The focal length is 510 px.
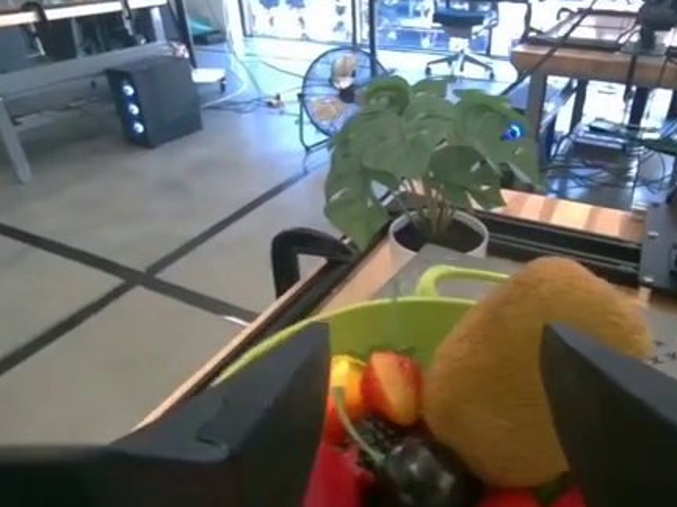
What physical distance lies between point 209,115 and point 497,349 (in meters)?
4.278

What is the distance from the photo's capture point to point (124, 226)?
2.630 meters

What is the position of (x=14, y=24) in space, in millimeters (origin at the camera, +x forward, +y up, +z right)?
(2967, 1247, -1742)

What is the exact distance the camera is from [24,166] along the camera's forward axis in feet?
10.504

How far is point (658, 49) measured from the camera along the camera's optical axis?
149.4 cm

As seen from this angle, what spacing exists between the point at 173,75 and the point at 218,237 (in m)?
1.565

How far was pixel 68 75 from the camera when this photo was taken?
10.784ft

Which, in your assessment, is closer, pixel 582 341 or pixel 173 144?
pixel 582 341

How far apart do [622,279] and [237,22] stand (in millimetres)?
5012

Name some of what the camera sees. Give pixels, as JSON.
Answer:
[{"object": "brown kiwi-like fruit", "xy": [530, 360]}]

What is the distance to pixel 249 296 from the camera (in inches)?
80.83

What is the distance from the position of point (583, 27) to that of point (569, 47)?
26.9 cm

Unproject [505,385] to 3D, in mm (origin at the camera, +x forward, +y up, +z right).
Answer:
(136, -37, 46)

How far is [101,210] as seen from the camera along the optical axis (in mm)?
2803

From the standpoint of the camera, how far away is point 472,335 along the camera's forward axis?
145 mm

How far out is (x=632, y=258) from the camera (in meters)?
0.559

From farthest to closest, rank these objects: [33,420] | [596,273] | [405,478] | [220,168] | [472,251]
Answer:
[220,168], [33,420], [596,273], [472,251], [405,478]
